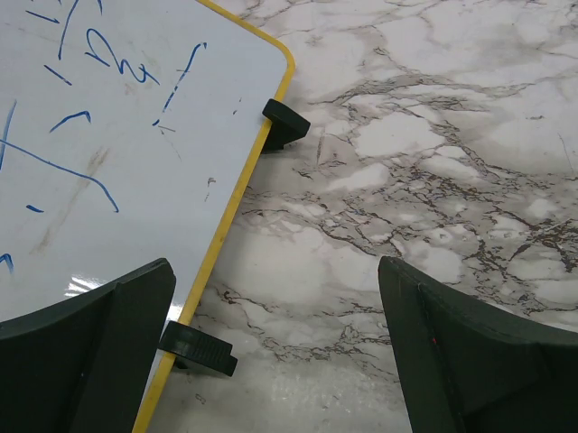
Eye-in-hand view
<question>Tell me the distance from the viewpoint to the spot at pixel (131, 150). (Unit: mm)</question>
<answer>Maybe 189 mm.</answer>
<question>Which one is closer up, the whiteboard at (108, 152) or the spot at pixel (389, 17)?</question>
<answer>The whiteboard at (108, 152), it seems.</answer>
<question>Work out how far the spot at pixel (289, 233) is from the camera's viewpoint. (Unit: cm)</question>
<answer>Maybe 21.7 cm.</answer>
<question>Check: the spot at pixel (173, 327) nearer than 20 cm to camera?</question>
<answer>yes</answer>
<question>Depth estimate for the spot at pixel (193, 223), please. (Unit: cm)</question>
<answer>18.9 cm or so.</answer>
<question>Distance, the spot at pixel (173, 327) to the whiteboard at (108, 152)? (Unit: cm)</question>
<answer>Just about 9.8 cm.</answer>
